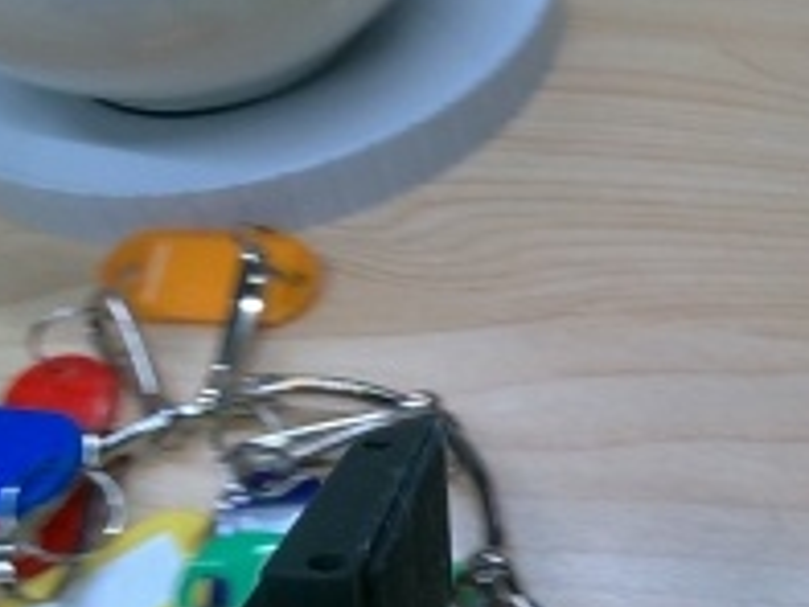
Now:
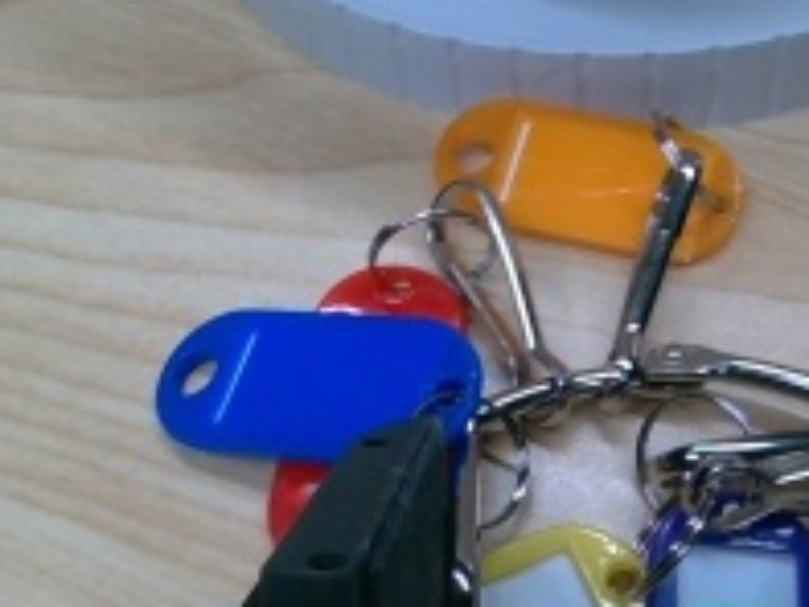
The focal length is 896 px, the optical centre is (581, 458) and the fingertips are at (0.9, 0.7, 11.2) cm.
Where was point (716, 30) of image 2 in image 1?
[282, 162]
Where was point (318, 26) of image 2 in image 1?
[13, 200]
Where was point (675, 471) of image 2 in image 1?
[234, 462]
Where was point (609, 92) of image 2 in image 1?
[221, 215]
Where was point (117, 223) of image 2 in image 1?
out of view
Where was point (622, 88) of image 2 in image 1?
[229, 211]
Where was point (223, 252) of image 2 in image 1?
out of view
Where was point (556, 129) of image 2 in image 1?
[187, 246]
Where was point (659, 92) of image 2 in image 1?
[256, 210]
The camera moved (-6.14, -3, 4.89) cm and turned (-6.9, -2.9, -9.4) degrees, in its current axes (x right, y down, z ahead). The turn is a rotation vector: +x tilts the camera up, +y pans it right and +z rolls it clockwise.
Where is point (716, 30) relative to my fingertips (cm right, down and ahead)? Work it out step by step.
Same point in image 1: (282, 162)
Lens distortion: small
Without the rotation = (282, 162) rotated by (6.9, 2.9, 9.4) degrees = (380, -1)
Disparity in x = 380 − 716 = -336 px
Pixels from centre = 380 − 581 = -201 px
Depth = (focal length × move right − pixels from centre × move ahead) ÷ disparity = (896 × (-6.14) − (-201) × 4.89) ÷ (-336) = (-5501.44 − (-982.89)) ÷ (-336) = -4518.55 ÷ (-336) = 13.4 cm
Right of the camera = (x − centre x) × depth ÷ focal length = (716 − 581) × 13.4 ÷ 896 = 2.0 cm
Down from the camera = (y − centre y) × depth ÷ focal length = (30 − 458) × 13.4 ÷ 896 = -6.4 cm
From the fingertips = (right, down, depth) − fingertips = (2.0, -6.4, 13.4) − (0.9, 0.7, 11.2) = (1.1, -7.1, 2.2) cm
Between the fingers? no
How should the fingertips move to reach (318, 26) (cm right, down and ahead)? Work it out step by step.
Same point in image 1: (13, 200)
Lens distortion: small
Without the rotation = (13, 200) rotated by (6.9, 2.9, 9.4) degrees = (108, -1)
Disparity in x = 108 − 318 = -210 px
Pixels from centre = 108 − 581 = -473 px
Depth = (focal length × move right − pixels from centre × move ahead) ÷ disparity = (896 × (-6.14) − (-473) × 4.89) ÷ (-210) = (-5501.44 − (-2312.97)) ÷ (-210) = -3188.47 ÷ (-210) = 15.2 cm
Right of the camera = (x − centre x) × depth ÷ focal length = (318 − 581) × 15.2 ÷ 896 = -4.5 cm
Down from the camera = (y − centre y) × depth ÷ focal length = (26 − 458) × 15.2 ÷ 896 = -7.3 cm
From the fingertips = (right, down, depth) − fingertips = (-4.5, -7.3, 15.2) − (0.9, 0.7, 11.2) = (-5.4, -8.0, 4.0) cm
Between the fingers? no
